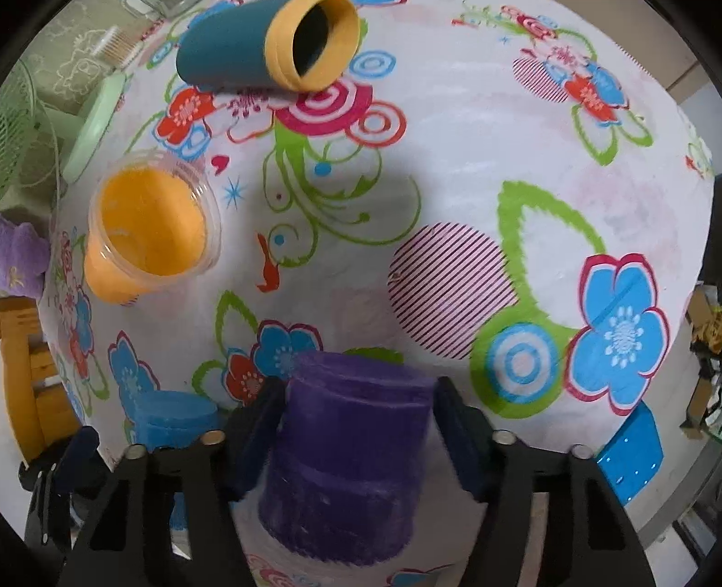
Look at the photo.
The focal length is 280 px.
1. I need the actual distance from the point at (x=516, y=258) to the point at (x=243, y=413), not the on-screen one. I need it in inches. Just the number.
5.0
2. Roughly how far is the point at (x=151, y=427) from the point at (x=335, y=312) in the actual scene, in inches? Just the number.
4.6
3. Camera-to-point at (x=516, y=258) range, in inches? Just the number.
4.5
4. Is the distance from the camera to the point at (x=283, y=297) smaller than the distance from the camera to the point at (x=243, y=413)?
no
